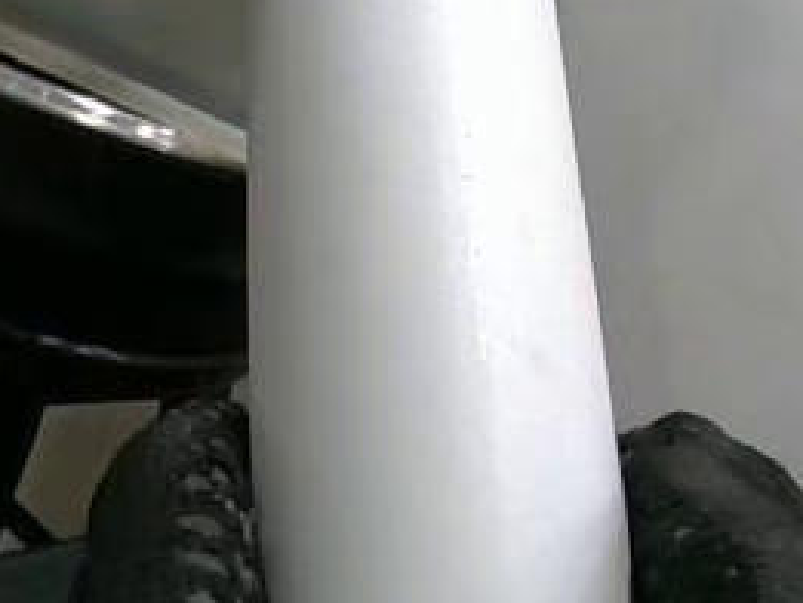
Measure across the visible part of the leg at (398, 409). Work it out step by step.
Real size ≈ 2.4 cm
Endpoints: (250, 414), (610, 403)
Apparent size = √((610 − 250)² + (414 − 403)²) = 360 px
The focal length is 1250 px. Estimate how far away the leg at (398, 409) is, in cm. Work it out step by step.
Depth = focal length × real size ÷ apparent size = 1250 × 2.4 ÷ 360 = 8.3 cm
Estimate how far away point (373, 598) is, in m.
0.075
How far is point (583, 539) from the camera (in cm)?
7.7
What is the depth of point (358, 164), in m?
0.088
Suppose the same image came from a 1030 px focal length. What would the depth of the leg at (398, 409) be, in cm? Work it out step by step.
Depth = focal length × real size ÷ apparent size = 1030 × 2.4 ÷ 360 = 6.9 cm
